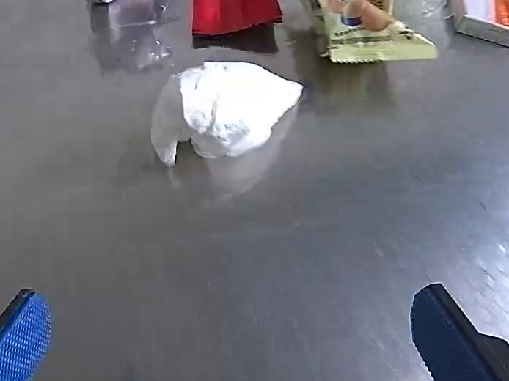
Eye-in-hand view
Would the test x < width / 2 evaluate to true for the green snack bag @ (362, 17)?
No

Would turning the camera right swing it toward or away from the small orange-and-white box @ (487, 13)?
Toward

